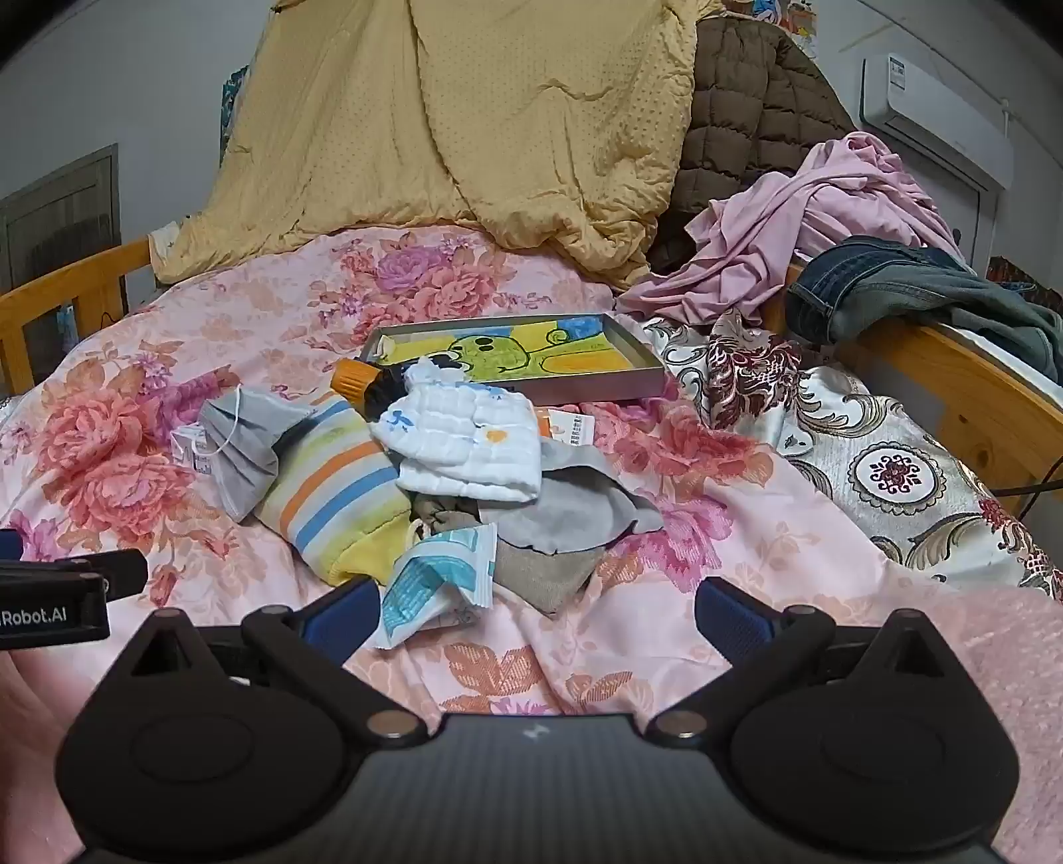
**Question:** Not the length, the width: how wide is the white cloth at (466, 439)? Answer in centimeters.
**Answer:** About 12.6 centimeters across.

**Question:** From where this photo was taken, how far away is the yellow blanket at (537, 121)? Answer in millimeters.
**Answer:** Somewhere near 963 millimeters.

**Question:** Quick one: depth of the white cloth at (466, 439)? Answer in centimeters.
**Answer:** It's roughly 35.5 centimeters from the lens.

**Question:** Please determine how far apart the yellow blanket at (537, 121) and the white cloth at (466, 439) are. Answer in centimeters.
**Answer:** The distance is about 99.3 centimeters.

